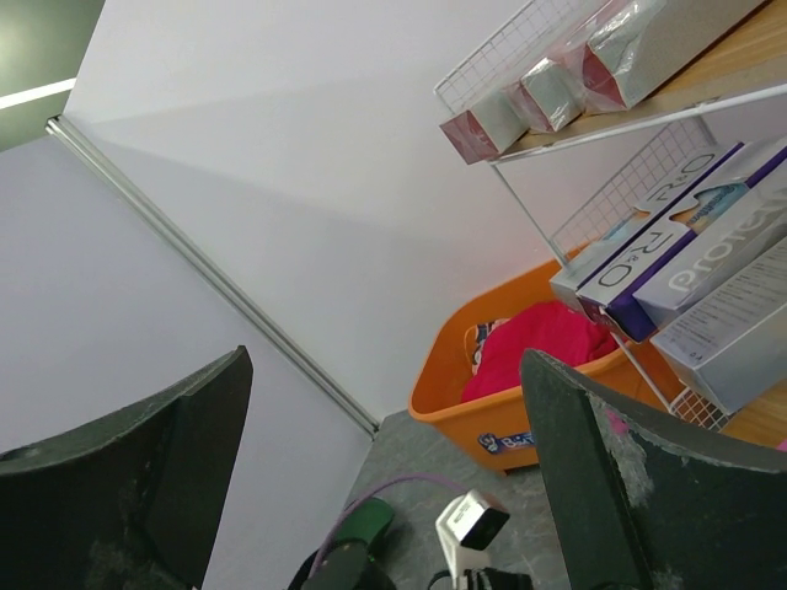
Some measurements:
- Is the box @ [726, 347] less than 9 cm from where the fingers end? Answer yes or no.
- no
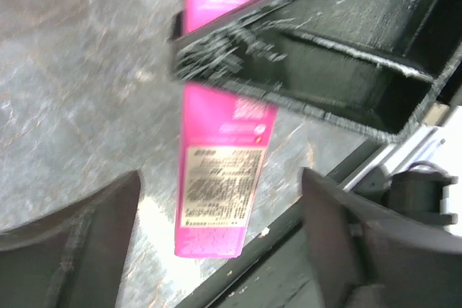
- Is the pink box @ [227, 128] less than 7 cm from where the fingers end? Answer yes or no.
- yes
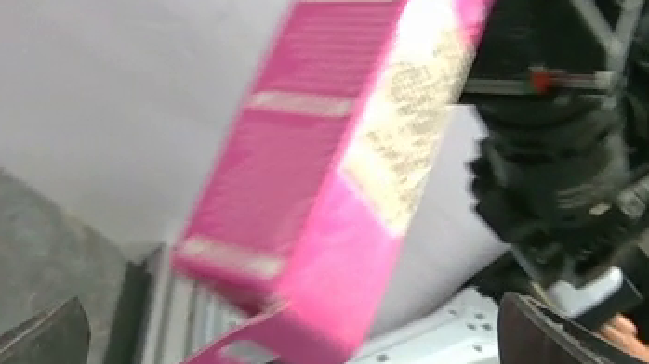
- Is the pink box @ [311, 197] less than 5 cm from where the fingers end? Answer yes or no.
- yes
